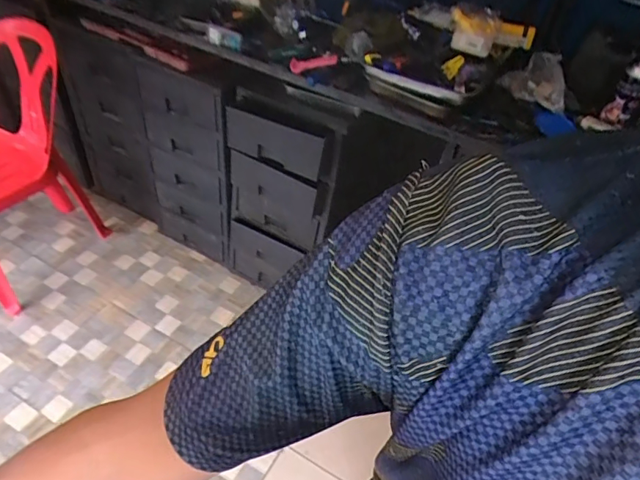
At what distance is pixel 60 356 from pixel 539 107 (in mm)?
1556

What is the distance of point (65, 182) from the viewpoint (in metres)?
1.784

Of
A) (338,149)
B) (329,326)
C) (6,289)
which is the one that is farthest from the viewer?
(6,289)

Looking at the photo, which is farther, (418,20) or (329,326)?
(418,20)

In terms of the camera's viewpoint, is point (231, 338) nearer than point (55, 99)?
Yes

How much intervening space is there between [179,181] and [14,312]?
0.702 metres

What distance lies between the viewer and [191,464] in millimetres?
279

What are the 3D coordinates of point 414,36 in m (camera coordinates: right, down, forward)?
(0.241, -0.521, 1.231)

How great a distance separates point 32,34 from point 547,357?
5.647 ft

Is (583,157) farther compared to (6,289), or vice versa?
(6,289)

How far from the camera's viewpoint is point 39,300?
167.3 centimetres

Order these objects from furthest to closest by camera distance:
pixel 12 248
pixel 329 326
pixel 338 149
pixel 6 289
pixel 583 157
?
pixel 12 248 → pixel 6 289 → pixel 338 149 → pixel 329 326 → pixel 583 157

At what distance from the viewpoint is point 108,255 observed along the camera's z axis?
1872mm

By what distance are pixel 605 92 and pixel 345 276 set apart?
1.245m

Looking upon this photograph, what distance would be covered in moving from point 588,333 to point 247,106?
3.840 feet

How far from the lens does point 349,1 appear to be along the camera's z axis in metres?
1.344

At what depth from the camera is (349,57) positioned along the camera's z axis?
120.9 cm

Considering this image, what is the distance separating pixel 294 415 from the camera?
0.858ft

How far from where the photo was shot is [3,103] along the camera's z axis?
195.9 centimetres

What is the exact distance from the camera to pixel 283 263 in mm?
1719

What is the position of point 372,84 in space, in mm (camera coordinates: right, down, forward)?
(128, -380, 1173)

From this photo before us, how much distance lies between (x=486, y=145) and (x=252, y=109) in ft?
1.942

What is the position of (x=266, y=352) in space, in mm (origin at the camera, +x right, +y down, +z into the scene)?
(-30, 63, 268)
